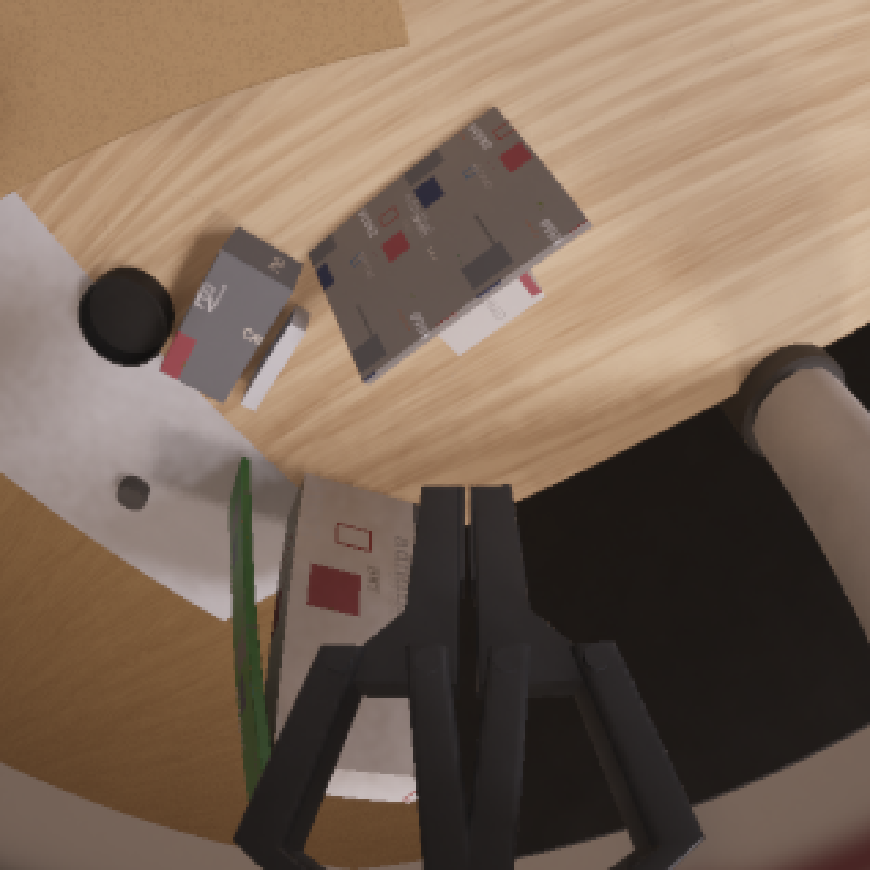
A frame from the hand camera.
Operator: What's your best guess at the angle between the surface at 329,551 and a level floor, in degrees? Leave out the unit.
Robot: 90
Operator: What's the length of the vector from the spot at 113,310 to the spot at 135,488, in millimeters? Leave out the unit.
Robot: 136
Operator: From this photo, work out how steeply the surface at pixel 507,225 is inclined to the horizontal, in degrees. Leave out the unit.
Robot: 55
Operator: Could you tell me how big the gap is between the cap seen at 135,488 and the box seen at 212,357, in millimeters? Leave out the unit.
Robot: 124
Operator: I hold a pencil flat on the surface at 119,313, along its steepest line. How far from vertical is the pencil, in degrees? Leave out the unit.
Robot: 90
